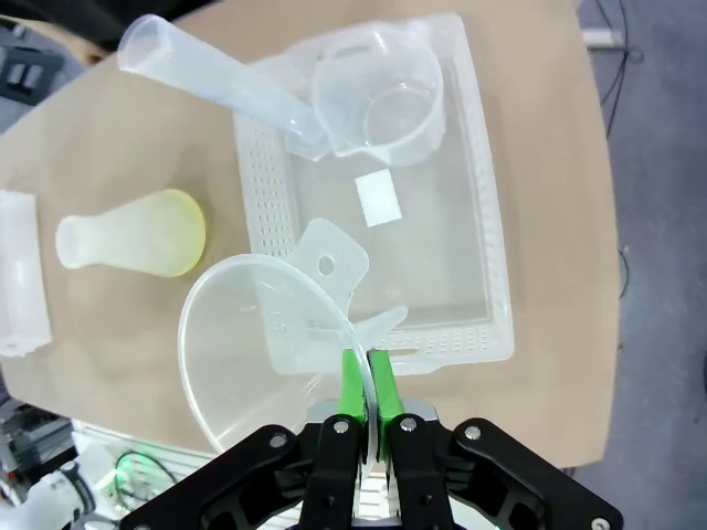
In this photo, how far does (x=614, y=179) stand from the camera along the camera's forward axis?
3.325 ft

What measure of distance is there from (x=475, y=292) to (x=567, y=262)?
95mm

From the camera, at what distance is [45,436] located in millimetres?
1388

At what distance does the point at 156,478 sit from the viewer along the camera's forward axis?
2.397 feet

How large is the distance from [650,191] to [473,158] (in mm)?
1022

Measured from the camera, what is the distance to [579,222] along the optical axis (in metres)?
0.336

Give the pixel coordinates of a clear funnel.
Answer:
(238, 343)

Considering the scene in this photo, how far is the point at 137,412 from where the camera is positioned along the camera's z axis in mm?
526

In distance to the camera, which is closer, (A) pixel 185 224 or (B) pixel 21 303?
(A) pixel 185 224

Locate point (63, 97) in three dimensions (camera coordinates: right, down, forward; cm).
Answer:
(-50.3, -29.8, 50.9)

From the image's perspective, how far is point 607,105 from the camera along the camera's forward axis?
990 mm

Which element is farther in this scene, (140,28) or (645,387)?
(645,387)

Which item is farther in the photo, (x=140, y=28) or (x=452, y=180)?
(x=452, y=180)

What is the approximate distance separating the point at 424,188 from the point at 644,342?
3.702 feet

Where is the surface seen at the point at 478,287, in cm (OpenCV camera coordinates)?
(11.7, 1.6, 36.9)

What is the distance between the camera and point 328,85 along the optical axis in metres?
0.299

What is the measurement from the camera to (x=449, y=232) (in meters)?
0.372

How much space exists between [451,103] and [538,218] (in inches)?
5.44
